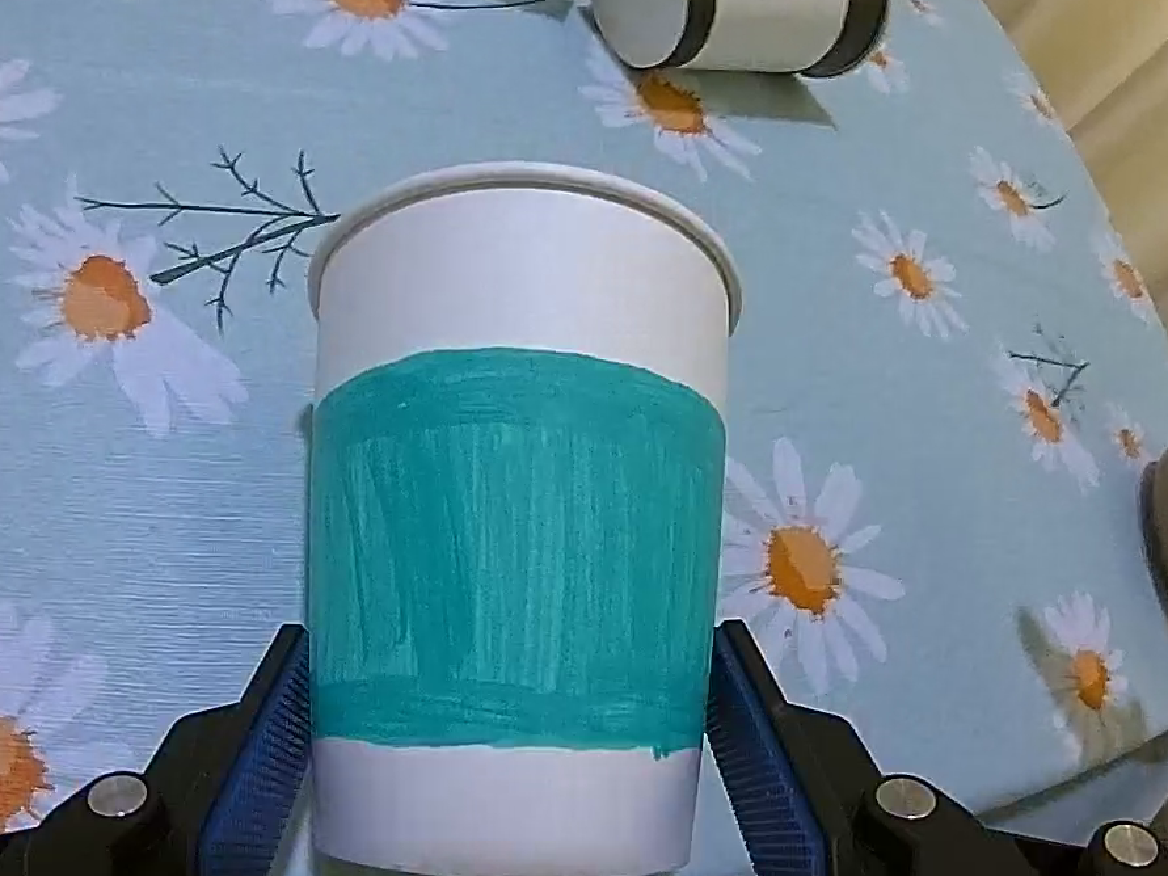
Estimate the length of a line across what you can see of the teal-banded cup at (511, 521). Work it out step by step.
Actual size ≈ 5.6 cm
Edges: (310, 521), (719, 523)
Size in the image = √((719 - 310)² + (523 - 521)²) = 409 px
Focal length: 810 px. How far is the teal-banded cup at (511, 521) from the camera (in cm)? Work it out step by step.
Depth = focal length · actual size / size in the image = 810 · 5.6 / 409 = 11.1 cm
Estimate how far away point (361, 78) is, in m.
0.21
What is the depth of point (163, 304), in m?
0.16
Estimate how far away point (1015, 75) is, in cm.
42.1
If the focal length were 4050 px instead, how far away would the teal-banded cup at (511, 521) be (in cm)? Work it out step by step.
Depth = focal length · actual size / size in the image = 4050 · 5.6 / 409 = 55.5 cm
